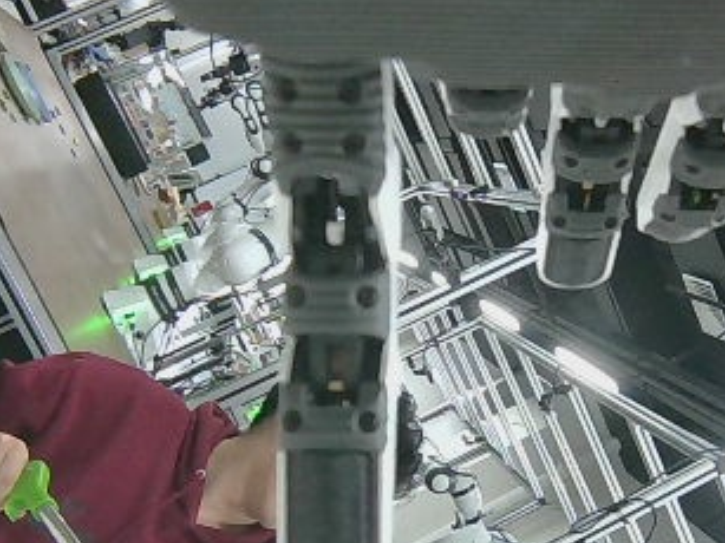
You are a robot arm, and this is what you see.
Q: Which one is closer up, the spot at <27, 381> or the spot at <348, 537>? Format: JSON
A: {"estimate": "spot at <348, 537>"}
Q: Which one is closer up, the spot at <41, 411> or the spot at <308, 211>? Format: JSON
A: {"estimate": "spot at <308, 211>"}
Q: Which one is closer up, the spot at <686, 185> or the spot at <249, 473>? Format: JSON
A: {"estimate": "spot at <686, 185>"}
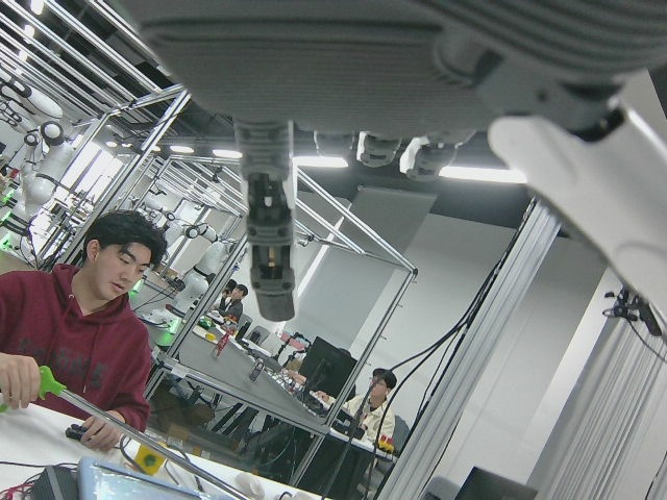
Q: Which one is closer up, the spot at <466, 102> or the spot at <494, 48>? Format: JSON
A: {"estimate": "spot at <494, 48>"}
